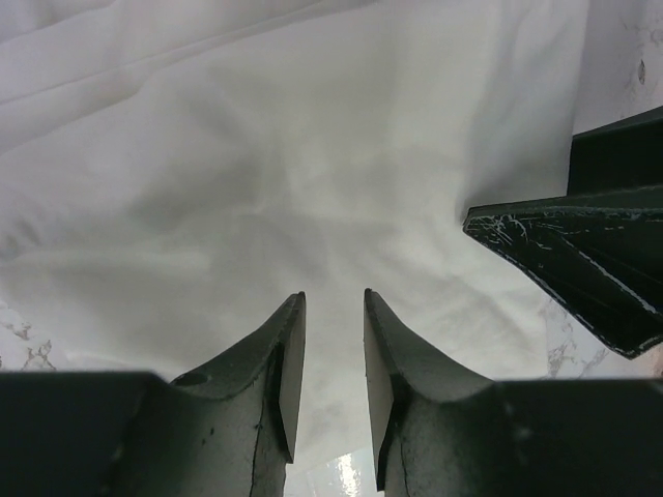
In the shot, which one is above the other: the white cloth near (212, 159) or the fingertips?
the white cloth near (212, 159)
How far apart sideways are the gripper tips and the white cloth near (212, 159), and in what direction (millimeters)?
48mm to the left
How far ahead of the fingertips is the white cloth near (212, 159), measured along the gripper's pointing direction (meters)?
0.050m
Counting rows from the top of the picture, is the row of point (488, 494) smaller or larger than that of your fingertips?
larger
